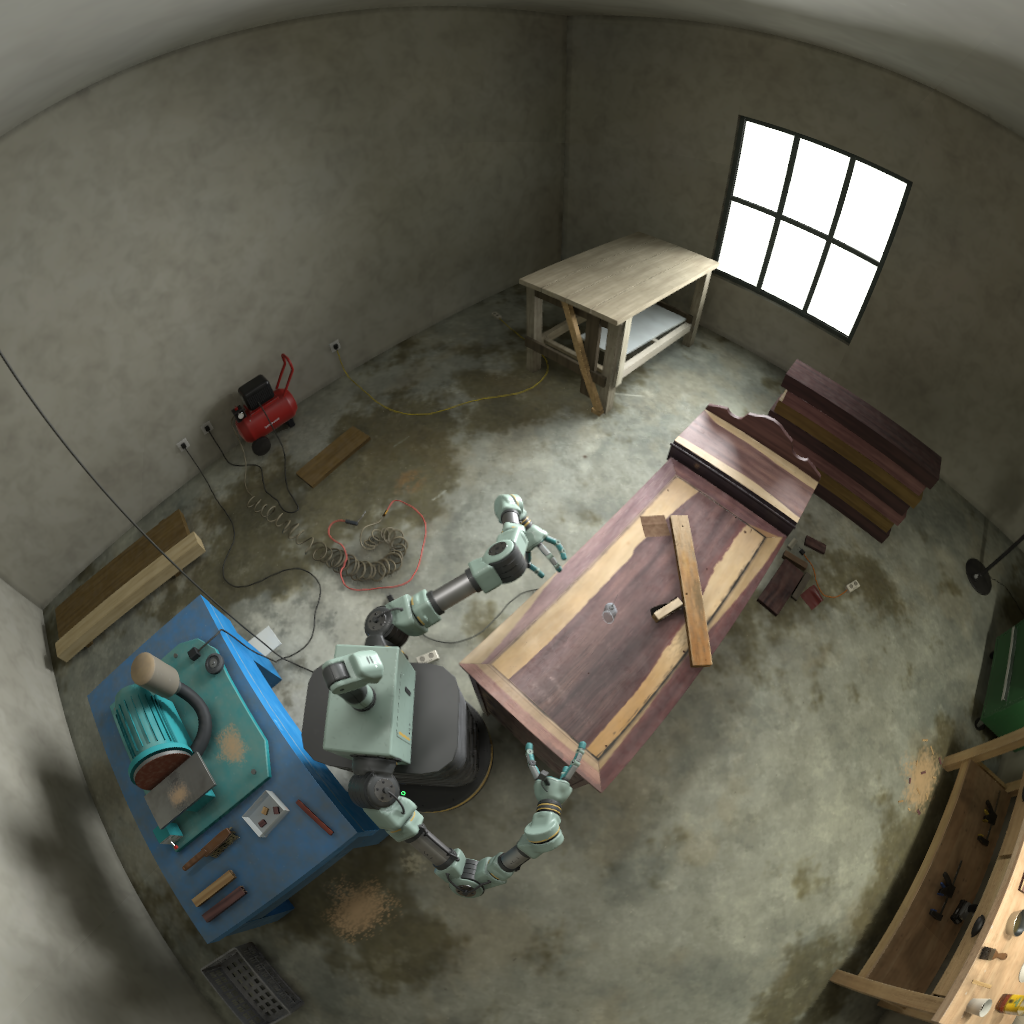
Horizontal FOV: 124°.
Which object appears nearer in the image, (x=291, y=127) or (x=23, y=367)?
(x=23, y=367)

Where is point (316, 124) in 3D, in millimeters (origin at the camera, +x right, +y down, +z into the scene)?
(-1246, -2470, 2104)

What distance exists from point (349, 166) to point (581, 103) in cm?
233.9

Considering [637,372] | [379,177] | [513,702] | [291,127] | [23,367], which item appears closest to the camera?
[513,702]

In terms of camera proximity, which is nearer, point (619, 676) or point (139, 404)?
point (619, 676)

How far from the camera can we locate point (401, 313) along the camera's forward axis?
3.674m

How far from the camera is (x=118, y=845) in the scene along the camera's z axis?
1.477 metres

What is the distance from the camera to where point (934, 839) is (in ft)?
4.193

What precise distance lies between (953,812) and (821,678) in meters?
1.168

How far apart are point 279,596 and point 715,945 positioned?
290.0 cm

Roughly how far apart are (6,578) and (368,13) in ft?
15.013

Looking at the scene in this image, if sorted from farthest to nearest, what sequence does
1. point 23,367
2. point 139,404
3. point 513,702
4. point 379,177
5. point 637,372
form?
point 637,372 → point 379,177 → point 139,404 → point 23,367 → point 513,702

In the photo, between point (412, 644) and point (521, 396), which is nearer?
point (412, 644)

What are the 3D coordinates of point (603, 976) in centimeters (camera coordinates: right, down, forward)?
(39.5, 200.5, 130.0)

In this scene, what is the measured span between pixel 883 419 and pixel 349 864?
3794 millimetres

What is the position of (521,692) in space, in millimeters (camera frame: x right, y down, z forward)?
(30, 573, 1423)

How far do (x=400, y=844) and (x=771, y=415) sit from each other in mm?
3222

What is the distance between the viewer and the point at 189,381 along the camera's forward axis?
2597 mm

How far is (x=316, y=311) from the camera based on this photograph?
306.7 cm

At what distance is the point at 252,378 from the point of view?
2986 millimetres

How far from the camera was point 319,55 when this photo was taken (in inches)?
68.85

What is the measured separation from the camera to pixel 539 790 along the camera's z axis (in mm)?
1015

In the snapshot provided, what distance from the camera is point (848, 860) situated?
4.790 ft
